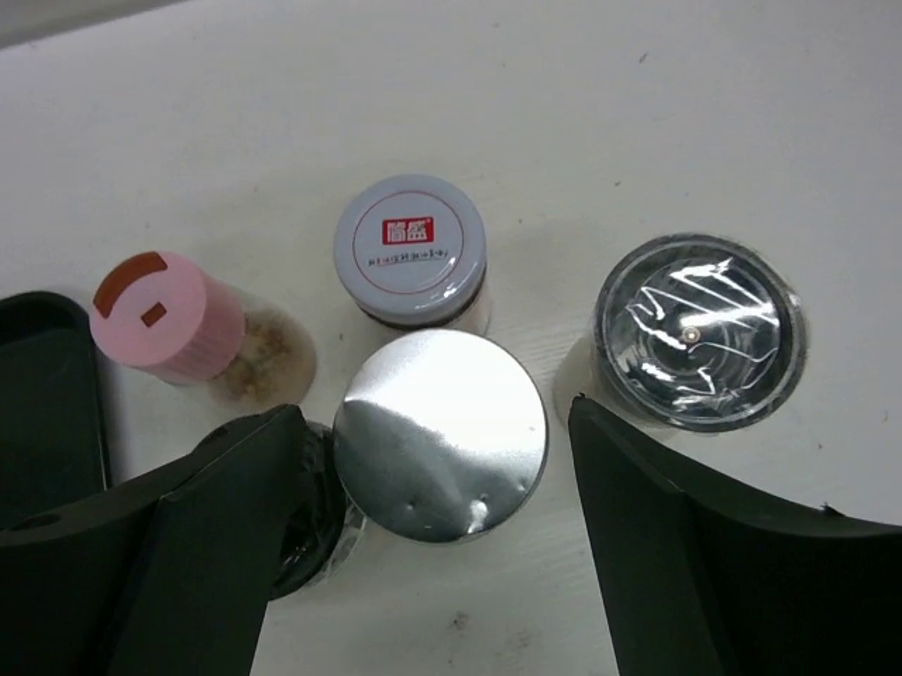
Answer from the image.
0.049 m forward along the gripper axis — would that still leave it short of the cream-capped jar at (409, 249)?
yes
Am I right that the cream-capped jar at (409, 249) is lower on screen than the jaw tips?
no
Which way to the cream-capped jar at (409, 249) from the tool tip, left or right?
left
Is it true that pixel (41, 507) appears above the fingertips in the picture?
no
